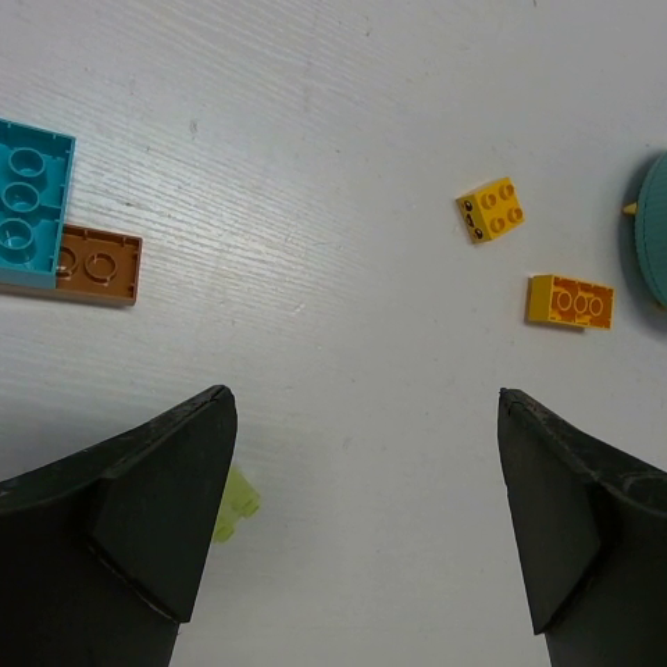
Compared with the right side of the image, does the left side show less or more of the yellow lego at <492, 211>? less
From the camera's angle, does the cyan lego at <22, 179> head right if it's pushed at the yellow lego at <492, 211>? yes
If the camera faces along -z, as in OpenGL, which would have the smaller z coordinate, the yellow lego at <492, 211> or the cyan lego at <22, 179>? the yellow lego
Relative to the cyan lego at <22, 179>, is a leftward gripper move in the camera view a move away from or toward it? toward
Consider two claims. First: the yellow lego at <492, 211> is farther from the lens than the cyan lego at <22, 179>. Second: the cyan lego at <22, 179> is farther from the lens than the yellow lego at <492, 211>. Which one is wrong, the first claim or the second claim? the second claim
